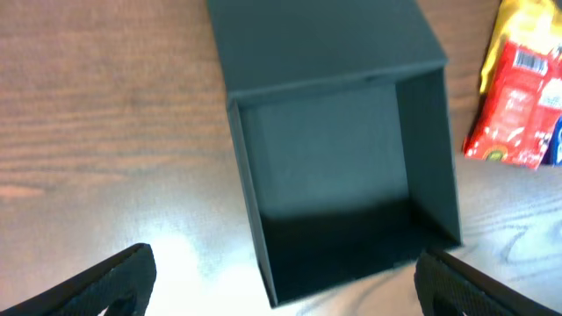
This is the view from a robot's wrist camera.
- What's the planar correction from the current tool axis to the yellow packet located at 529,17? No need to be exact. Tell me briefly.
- 288 mm right and 74 mm up.
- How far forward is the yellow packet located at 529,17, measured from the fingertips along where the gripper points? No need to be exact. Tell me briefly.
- 298 mm from the fingertips.
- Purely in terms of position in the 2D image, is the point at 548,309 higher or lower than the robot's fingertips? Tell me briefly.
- In the 2D image, the point at 548,309 appears lower than the robot's fingertips.
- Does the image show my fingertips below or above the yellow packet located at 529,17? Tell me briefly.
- In the image, the fingertips are below the yellow packet located at 529,17.
